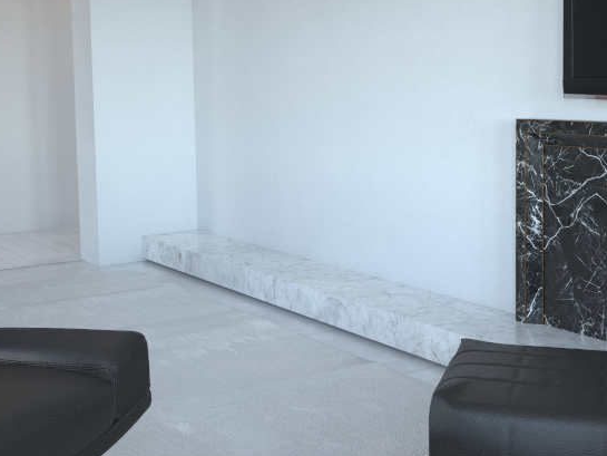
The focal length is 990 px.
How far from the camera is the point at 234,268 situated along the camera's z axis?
500 cm

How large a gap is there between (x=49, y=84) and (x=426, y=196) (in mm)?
3798

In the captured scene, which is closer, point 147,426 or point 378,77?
point 147,426

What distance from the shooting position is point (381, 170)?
4.55 meters

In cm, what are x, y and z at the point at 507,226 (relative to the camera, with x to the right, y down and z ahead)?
(79, -1, 393)

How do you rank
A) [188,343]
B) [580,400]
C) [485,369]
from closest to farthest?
1. [580,400]
2. [485,369]
3. [188,343]

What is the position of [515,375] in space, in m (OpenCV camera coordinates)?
(0.51, 0.35, 2.44)

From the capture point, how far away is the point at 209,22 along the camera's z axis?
5758 mm

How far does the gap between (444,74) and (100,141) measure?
2379mm

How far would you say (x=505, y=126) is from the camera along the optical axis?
12.7ft

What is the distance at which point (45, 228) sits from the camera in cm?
723

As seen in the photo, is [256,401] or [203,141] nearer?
[256,401]

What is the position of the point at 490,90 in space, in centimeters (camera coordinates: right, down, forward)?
(74, -54, 393)

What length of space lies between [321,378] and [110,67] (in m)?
2.80

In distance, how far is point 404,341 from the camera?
3921mm

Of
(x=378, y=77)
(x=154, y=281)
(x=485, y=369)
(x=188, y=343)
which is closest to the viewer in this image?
(x=485, y=369)

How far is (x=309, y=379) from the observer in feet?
11.9

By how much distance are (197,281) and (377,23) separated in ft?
5.74

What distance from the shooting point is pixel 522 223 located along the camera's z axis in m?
3.76

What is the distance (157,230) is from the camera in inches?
236

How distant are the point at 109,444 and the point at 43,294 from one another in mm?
2726

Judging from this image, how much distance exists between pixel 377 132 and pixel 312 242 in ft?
2.62
